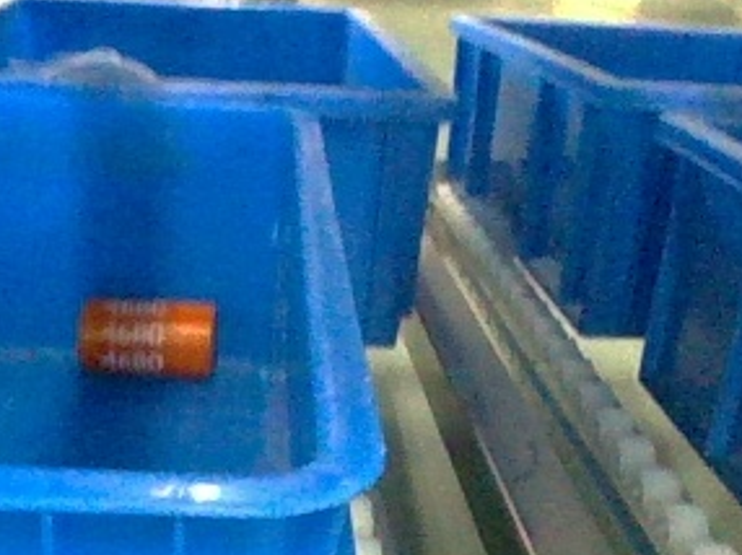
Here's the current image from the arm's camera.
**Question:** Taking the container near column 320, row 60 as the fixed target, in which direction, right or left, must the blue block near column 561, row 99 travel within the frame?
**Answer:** left

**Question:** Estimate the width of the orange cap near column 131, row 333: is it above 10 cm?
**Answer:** no

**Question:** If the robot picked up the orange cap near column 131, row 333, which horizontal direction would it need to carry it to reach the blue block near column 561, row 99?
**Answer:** right

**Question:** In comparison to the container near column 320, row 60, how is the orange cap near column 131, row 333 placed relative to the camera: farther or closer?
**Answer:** closer

